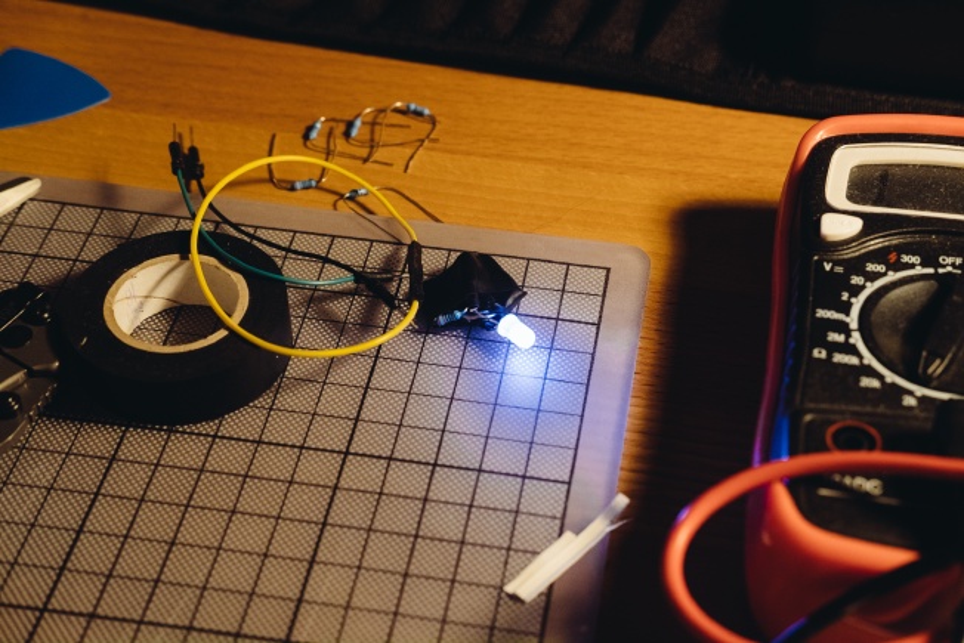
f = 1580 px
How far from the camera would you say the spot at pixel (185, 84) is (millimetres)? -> The estimated depth of the spot at pixel (185, 84) from the camera is 465 millimetres.
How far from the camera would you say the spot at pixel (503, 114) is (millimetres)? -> The estimated depth of the spot at pixel (503, 114) from the camera is 460 millimetres.
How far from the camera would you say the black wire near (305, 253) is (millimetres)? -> The estimated depth of the black wire near (305, 253) from the camera is 420 millimetres.
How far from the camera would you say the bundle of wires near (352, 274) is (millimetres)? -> The estimated depth of the bundle of wires near (352, 274) from the camera is 416 millimetres.
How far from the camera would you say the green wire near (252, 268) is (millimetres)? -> The estimated depth of the green wire near (252, 268) from the camera is 395 millimetres.
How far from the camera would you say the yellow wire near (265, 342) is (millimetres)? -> The estimated depth of the yellow wire near (265, 342) from the camera is 382 millimetres.
